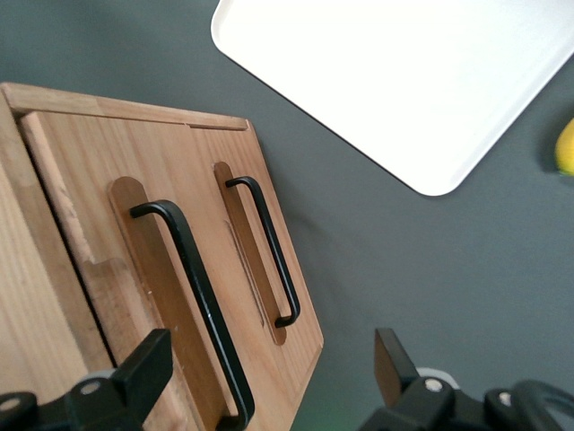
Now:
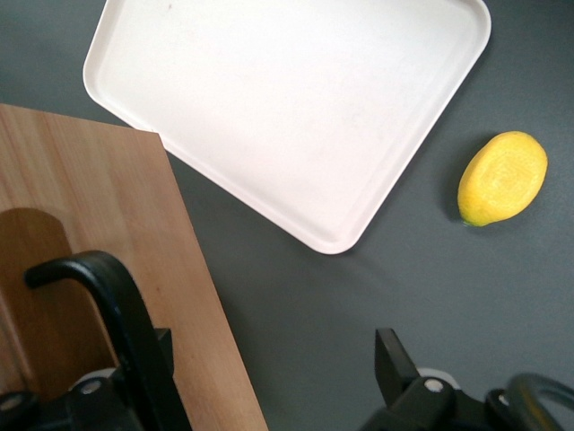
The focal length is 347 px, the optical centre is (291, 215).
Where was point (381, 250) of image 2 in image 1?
[477, 194]
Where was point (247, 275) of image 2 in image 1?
[351, 212]
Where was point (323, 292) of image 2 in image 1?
[419, 229]
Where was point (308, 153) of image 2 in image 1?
[421, 107]
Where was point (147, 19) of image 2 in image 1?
out of view
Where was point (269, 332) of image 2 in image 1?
[366, 262]
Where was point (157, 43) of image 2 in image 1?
out of view
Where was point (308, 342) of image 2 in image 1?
[400, 271]
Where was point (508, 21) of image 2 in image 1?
out of view
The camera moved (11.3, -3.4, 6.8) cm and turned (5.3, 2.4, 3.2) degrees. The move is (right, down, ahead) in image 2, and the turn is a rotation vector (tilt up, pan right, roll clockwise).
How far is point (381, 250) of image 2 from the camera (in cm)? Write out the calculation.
In image 1: (477, 194)
Lens distortion: small
Without the rotation = (477, 194) rotated by (-5.3, -2.4, -3.2) degrees = (458, 217)
Disparity in x = 458 - 381 = 77 px
Pixels from centre = 458 - 291 = 167 px
Depth = (focal length * move right - pixels from centre * move ahead) / disparity = (347 * 11.3 - 167 * 6.8) / 77 = (3921.1 - 1135.6) / 77 = 2785.5 / 77 = 36.2 cm
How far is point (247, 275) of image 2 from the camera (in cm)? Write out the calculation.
In image 1: (351, 212)
Lens distortion: small
Without the rotation = (351, 212) rotated by (-5.3, -2.4, -3.2) degrees = (337, 241)
Disparity in x = 337 - 247 = 90 px
Pixels from centre = 337 - 291 = 46 px
Depth = (focal length * move right - pixels from centre * move ahead) / disparity = (347 * 11.3 - 46 * 6.8) / 90 = (3921.1 - 312.8) / 90 = 3608.3 / 90 = 40.1 cm
